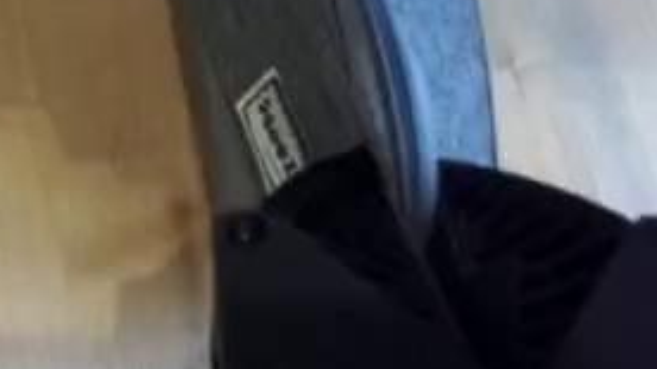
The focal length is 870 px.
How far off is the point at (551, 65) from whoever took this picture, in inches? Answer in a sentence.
The camera is separated from the point at (551, 65) by 12.9 in.
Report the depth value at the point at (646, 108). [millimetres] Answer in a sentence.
The camera is separated from the point at (646, 108) by 334 mm.
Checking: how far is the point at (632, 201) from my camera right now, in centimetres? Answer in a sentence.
Measured from the camera, the point at (632, 201) is 32.1 cm away.
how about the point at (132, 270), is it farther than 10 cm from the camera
Yes
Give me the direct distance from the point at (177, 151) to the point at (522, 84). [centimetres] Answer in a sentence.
The distance of the point at (177, 151) from the point at (522, 84) is about 12.8 cm.
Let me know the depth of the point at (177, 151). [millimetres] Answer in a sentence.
Looking through the camera, the point at (177, 151) is about 279 mm away.
